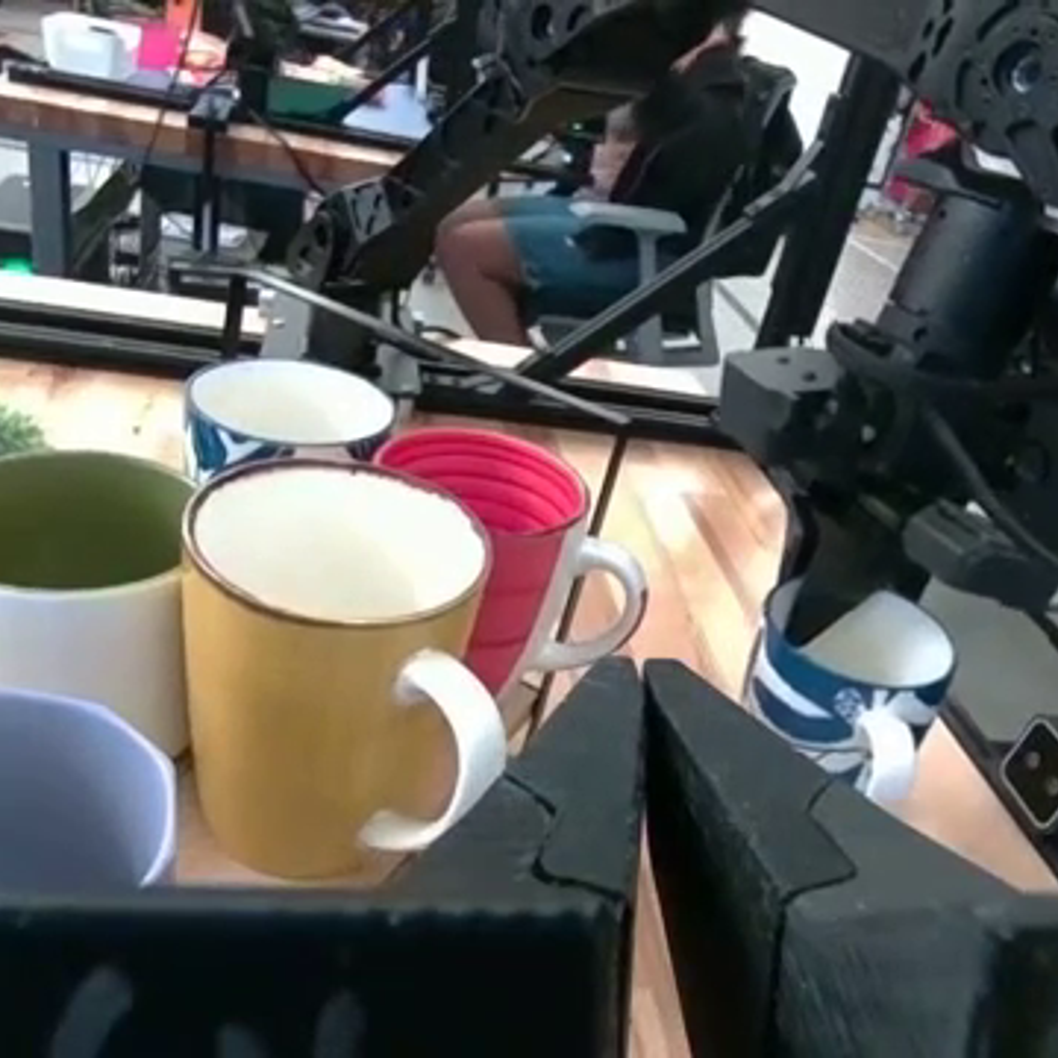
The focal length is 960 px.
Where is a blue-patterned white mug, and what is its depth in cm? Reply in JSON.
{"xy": [271, 409], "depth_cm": 39.6}
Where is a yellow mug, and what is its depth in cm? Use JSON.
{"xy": [336, 553], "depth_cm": 31.0}
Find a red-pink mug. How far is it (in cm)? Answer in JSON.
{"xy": [506, 480], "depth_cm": 39.2}
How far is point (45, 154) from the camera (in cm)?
160.5
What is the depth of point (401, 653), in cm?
27.1
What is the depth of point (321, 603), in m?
0.300
